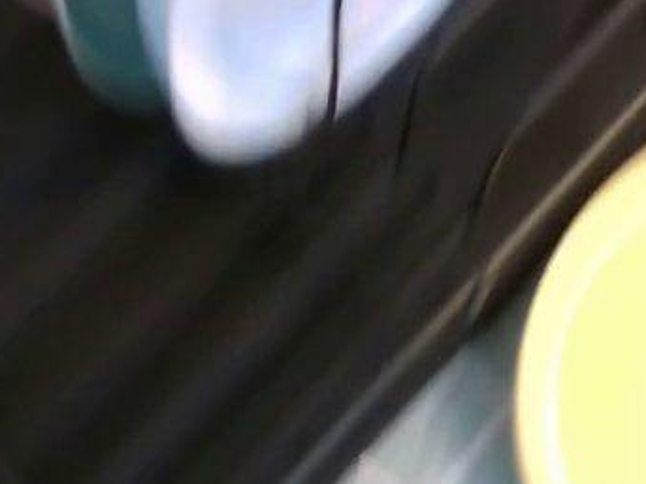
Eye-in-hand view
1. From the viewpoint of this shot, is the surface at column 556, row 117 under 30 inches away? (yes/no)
yes
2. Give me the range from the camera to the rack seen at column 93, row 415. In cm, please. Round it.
Close to 38 centimeters.
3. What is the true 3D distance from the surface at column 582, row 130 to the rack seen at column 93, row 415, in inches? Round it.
roughly 8 inches
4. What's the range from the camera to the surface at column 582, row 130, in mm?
That's 391 millimeters.
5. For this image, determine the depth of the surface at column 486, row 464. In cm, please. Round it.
Its depth is about 39 centimeters.
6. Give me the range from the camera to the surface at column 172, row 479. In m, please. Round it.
Roughly 0.38 meters.
